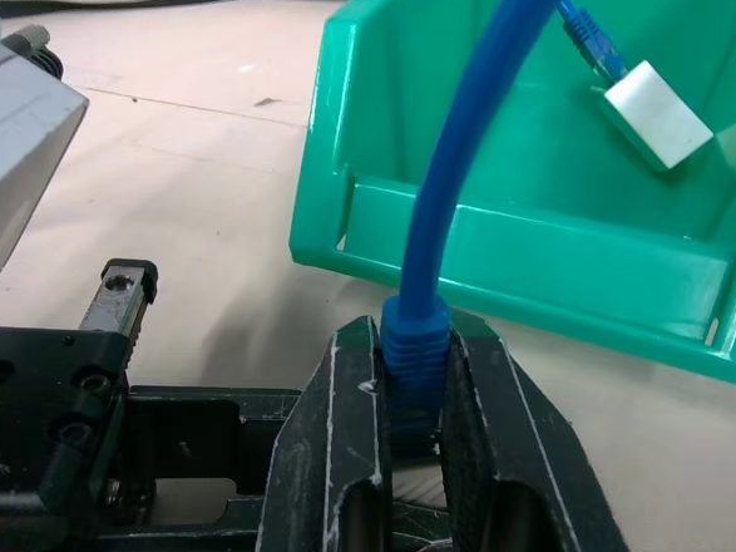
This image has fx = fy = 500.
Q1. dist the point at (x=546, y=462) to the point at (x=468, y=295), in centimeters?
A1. 6.2 cm

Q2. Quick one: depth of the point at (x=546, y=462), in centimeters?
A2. 6.1 cm

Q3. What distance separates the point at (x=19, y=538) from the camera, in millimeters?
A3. 77 mm

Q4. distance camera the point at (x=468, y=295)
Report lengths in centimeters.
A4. 11.9 cm

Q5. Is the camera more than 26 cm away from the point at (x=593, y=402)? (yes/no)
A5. no

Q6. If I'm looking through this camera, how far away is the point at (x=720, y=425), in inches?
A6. 5.5 in

